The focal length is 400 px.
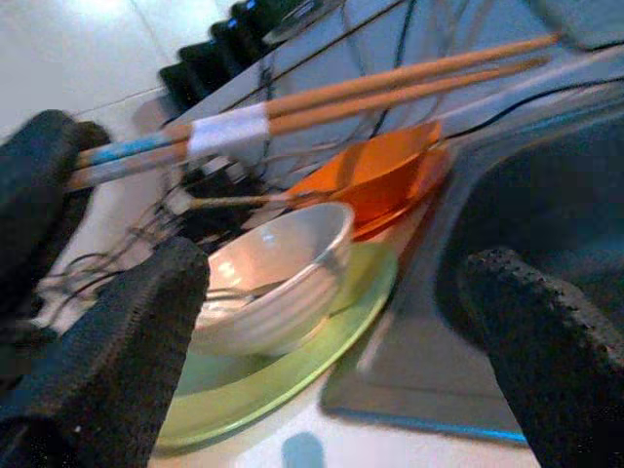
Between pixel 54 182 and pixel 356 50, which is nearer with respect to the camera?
pixel 54 182

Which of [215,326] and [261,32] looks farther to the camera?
[261,32]

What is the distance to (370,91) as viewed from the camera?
0.14 meters

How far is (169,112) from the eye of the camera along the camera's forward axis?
2.960 ft

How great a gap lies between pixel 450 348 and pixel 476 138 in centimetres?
36.4

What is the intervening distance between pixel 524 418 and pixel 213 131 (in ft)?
0.41

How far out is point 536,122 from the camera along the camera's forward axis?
1.467ft

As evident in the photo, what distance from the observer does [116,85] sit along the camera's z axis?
824 mm

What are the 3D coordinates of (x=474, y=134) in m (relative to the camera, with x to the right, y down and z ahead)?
(0.216, -0.127, 0.516)

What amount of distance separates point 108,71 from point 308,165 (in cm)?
48.6

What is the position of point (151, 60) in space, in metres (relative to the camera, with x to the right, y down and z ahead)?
(-0.367, -0.387, 0.892)

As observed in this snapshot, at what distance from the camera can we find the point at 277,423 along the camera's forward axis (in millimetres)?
226

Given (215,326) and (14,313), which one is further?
(215,326)

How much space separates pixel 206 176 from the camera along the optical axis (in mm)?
736

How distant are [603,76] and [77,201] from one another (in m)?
0.53

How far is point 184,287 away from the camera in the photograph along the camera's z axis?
0.273 ft

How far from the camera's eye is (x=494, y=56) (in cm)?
14.5
